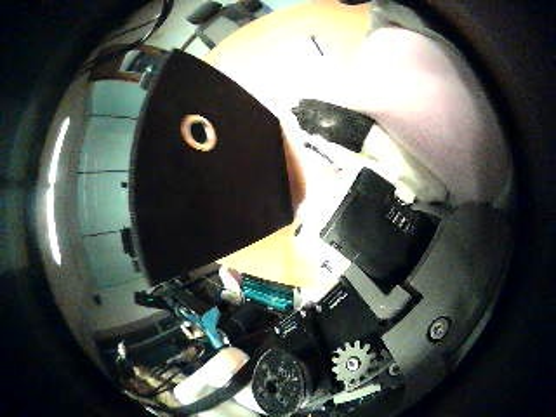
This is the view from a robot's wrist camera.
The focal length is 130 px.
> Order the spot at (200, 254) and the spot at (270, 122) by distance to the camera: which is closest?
the spot at (200, 254)
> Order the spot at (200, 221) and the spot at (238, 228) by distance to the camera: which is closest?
the spot at (200, 221)
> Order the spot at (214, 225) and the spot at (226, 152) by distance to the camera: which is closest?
the spot at (214, 225)
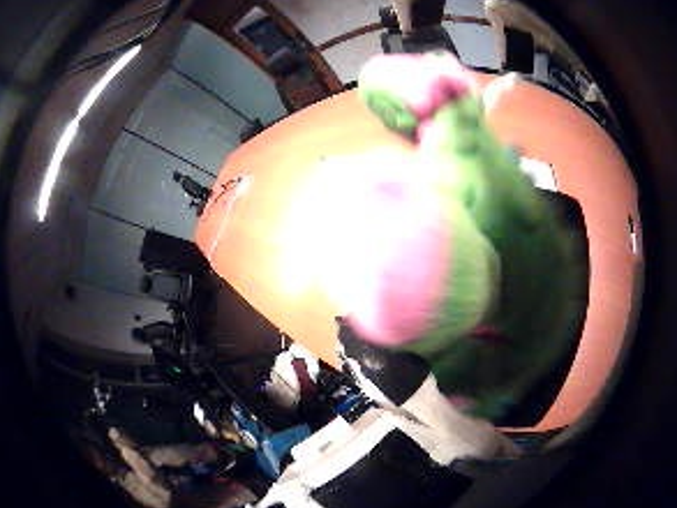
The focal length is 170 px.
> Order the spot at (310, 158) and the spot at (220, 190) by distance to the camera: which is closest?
the spot at (310, 158)
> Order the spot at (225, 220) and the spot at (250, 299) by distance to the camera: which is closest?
the spot at (250, 299)
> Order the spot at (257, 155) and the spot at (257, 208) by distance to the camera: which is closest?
the spot at (257, 208)
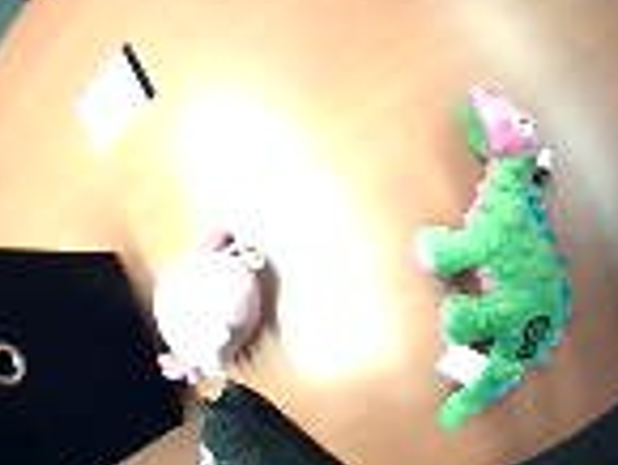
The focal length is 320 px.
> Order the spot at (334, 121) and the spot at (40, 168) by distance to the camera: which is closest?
the spot at (334, 121)
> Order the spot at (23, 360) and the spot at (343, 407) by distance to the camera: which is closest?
the spot at (23, 360)
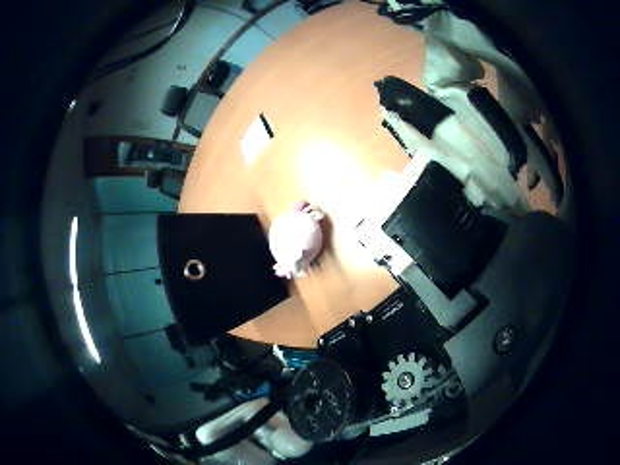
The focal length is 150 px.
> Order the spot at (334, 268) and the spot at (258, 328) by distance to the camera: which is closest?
the spot at (334, 268)
